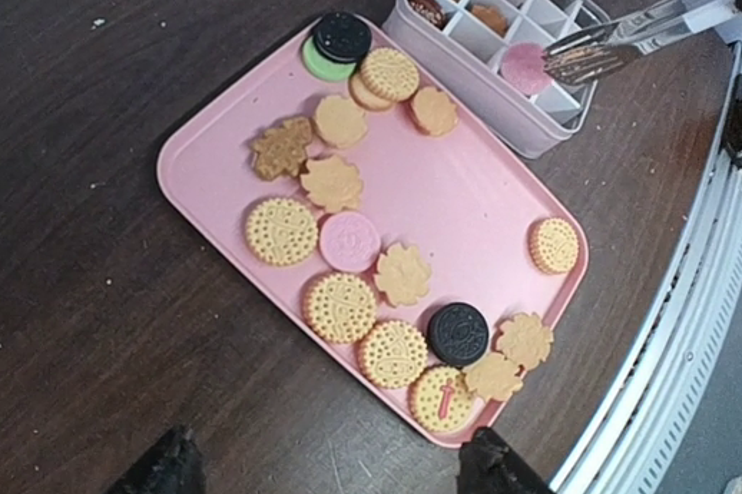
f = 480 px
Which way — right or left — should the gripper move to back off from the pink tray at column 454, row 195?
Left.
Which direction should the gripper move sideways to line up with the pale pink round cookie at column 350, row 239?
Right.
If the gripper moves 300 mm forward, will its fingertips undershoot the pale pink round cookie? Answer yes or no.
No.
